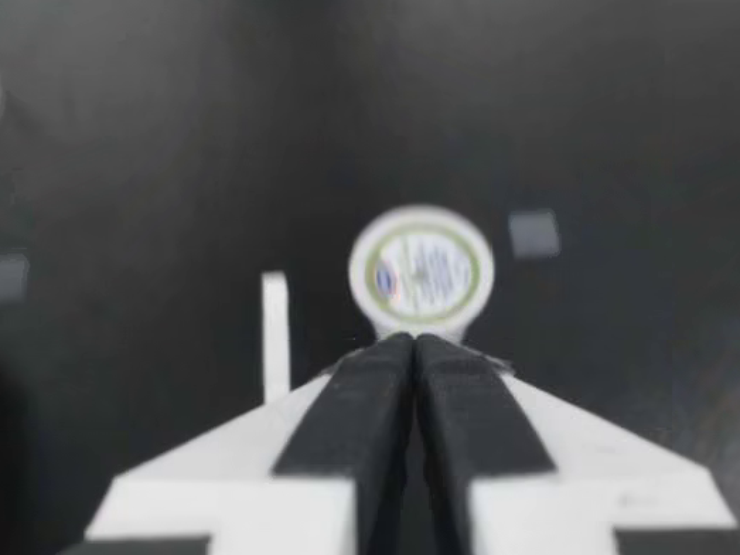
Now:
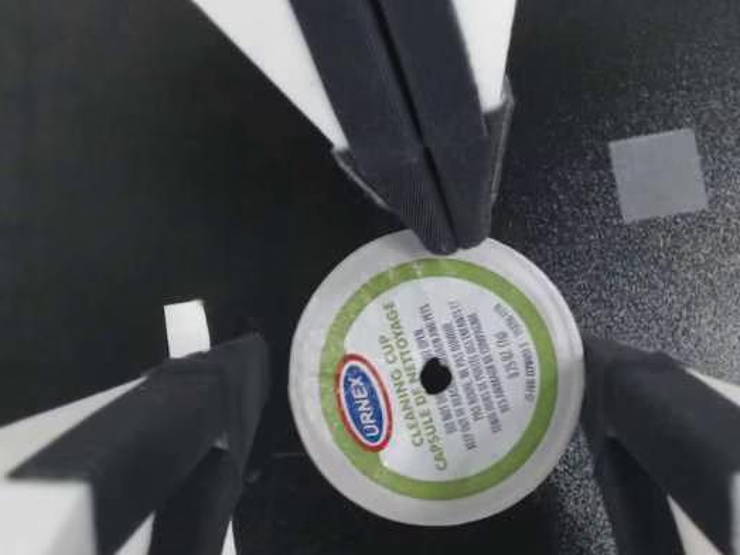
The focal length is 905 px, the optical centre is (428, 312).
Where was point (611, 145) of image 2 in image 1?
[511, 215]
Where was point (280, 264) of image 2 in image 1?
[330, 262]
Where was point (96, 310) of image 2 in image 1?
[225, 279]
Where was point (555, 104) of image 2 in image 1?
[482, 198]
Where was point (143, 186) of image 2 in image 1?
[259, 222]
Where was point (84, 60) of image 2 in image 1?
[234, 163]
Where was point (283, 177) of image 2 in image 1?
[335, 222]
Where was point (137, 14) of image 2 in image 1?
[266, 145]
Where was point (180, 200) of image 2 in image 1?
[278, 230]
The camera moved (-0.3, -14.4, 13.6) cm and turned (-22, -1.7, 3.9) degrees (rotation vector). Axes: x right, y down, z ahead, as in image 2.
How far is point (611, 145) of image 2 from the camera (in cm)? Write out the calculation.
In image 1: (511, 215)
Lens distortion: small
With the camera's turn undone = (511, 215) rotated by (22, 1.7, -3.9) degrees = (530, -180)
Disparity in y = -180 - 145 = -325 px
Pixels from centre = -180 - 312 = -492 px
Depth = (focal length × move down - pixels from centre × move ahead) / disparity = (905 × (-14.4) - (-492) × 13.6) / (-325) = (-13032 - (-6691.2)) / (-325) = -6340.8 / (-325) = 19.5 cm
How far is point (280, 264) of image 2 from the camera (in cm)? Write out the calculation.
In image 1: (330, 262)
Lens distortion: small
With the camera's turn undone = (330, 262) rotated by (22, 1.7, -3.9) degrees = (333, -105)
Disparity in y = -105 - 264 = -369 px
Pixels from centre = -105 - 312 = -417 px
Depth = (focal length × move down - pixels from centre × move ahead) / disparity = (905 × (-14.4) - (-417) × 13.6) / (-369) = (-13032 - (-5671.2)) / (-369) = -7360.8 / (-369) = 19.9 cm
